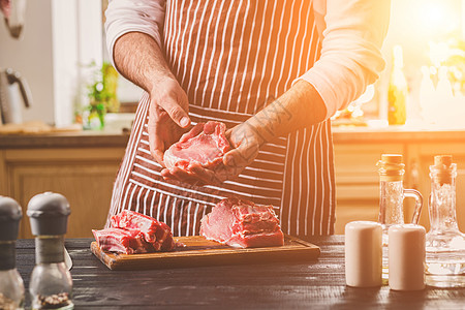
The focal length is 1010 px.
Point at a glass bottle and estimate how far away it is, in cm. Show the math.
Pixel: (394, 199)
Edge pixels: (386, 278), (395, 154)
Size in the image = √((395 - 386)² + (278 - 154)²) = 124 px
Physical size ≈ 19.0 cm
Depth = focal length × physical size / size in the image = 1010 × 19.0 / 124 = 154.8 cm
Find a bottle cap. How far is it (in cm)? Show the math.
Pixel: (49, 214)
Edge pixels: (45, 234), (51, 192)
Size in the image = √((51 - 45)² + (234 - 192)²) = 42 px
Physical size ≈ 5.5 cm
Depth = focal length × physical size / size in the image = 1010 × 5.5 / 42 = 132.3 cm
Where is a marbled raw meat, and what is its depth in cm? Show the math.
Pixel: (242, 224)
Edge pixels: (202, 219), (281, 230)
Size in the image = √((281 - 202)² + (230 - 219)²) = 80 px
Physical size ≈ 14.0 cm
Depth = focal length × physical size / size in the image = 1010 × 14.0 / 80 = 176.8 cm
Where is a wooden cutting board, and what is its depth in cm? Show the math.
Pixel: (207, 254)
Edge pixels: (99, 258), (318, 250)
Size in the image = √((318 - 99)² + (258 - 250)²) = 219 px
Physical size ≈ 36.2 cm
Depth = focal length × physical size / size in the image = 1010 × 36.2 / 219 = 166.9 cm
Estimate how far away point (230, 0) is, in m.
2.050
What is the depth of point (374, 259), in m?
1.499
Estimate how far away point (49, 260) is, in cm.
135.5
